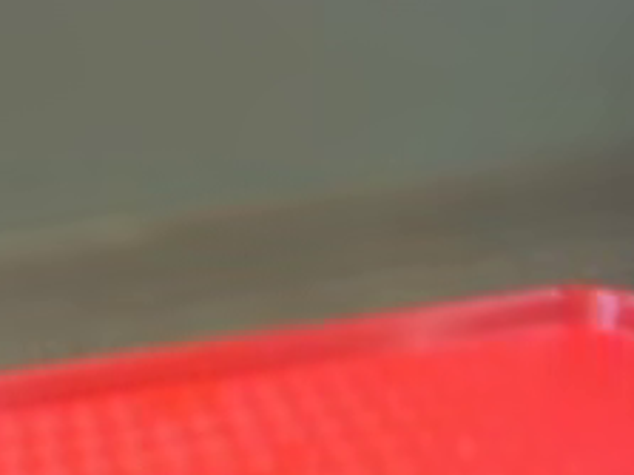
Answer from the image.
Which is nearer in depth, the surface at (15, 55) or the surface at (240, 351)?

surface at (240, 351)

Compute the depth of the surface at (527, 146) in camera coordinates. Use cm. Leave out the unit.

73.2

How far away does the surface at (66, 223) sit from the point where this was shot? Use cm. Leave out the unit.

60.6

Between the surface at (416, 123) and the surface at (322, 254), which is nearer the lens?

surface at (322, 254)

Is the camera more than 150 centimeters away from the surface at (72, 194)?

No

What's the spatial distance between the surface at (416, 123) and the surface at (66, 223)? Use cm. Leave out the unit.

25.8

